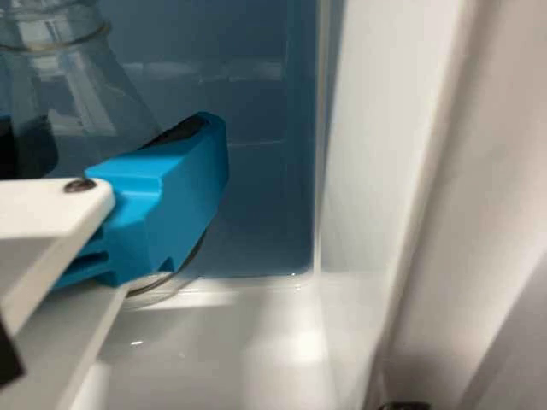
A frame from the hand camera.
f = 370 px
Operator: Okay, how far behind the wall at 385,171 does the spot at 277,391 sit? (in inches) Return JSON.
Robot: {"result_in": 2.9}
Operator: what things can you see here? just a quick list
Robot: glass flask, gripper finger, white surface, walls
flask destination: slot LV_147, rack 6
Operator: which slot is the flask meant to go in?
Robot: slot LV_147
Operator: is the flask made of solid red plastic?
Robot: no, the flask is clear and looks like glass.
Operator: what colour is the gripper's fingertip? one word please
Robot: blue
